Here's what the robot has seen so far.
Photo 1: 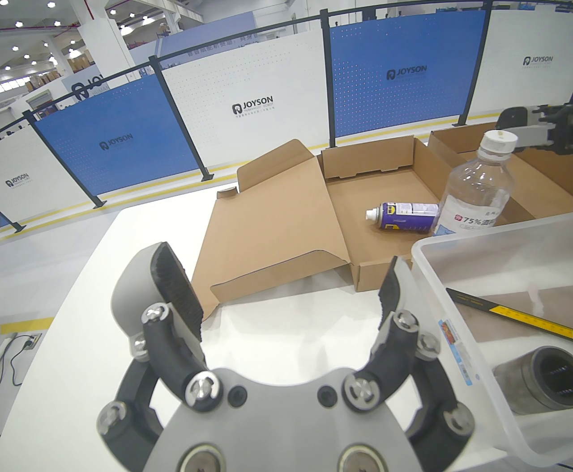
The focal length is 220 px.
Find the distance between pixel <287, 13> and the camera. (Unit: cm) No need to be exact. 199 centimeters
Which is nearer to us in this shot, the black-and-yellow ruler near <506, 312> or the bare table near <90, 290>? The black-and-yellow ruler
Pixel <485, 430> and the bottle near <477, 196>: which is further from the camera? The bottle near <477, 196>
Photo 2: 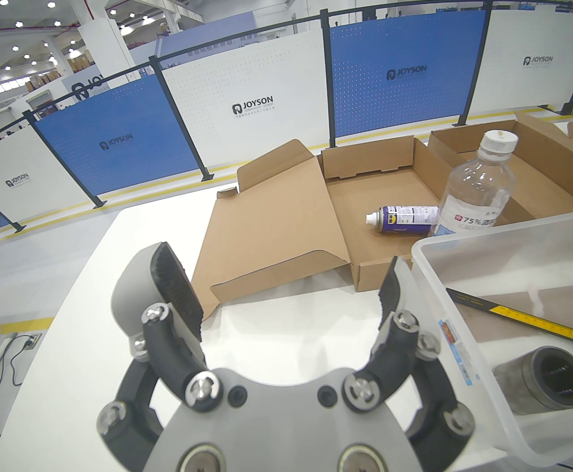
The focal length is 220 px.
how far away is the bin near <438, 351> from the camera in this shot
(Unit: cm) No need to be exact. 8 centimeters
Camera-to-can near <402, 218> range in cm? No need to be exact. 34 centimeters
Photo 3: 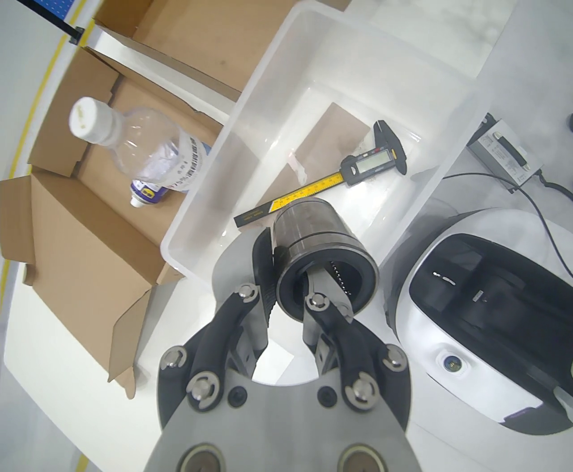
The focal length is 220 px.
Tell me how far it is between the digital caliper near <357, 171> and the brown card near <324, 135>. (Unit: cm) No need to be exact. 7 centimeters
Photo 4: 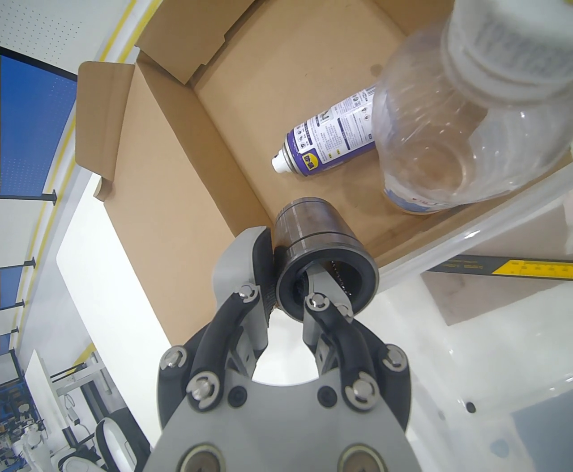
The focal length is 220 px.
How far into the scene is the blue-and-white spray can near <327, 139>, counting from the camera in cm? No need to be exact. 17 centimeters
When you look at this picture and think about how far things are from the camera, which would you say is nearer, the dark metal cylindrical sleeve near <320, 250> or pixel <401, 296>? The dark metal cylindrical sleeve near <320, 250>
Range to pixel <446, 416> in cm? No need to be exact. 20 centimeters
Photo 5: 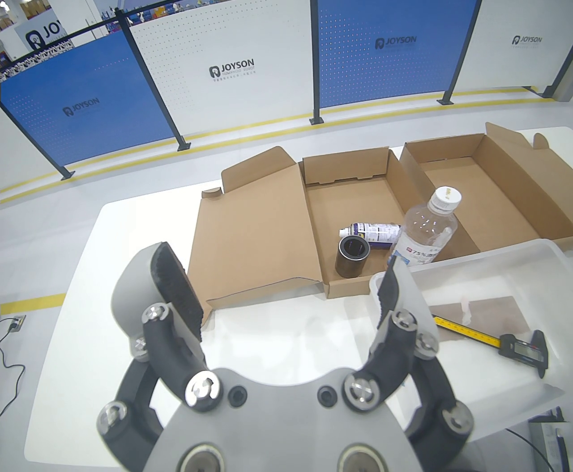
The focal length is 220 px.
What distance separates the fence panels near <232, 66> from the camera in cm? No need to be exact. 183 centimeters
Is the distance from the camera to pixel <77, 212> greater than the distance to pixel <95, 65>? Yes
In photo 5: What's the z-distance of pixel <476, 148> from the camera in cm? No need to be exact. 52 centimeters
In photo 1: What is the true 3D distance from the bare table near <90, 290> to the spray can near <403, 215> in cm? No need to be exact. 61 centimeters
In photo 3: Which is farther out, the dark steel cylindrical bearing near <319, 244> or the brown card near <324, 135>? The brown card
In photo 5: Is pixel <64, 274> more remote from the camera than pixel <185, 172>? No
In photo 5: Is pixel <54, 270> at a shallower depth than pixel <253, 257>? No
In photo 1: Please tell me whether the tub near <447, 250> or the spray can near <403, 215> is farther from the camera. The spray can
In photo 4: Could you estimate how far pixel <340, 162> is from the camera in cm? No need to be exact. 19 centimeters
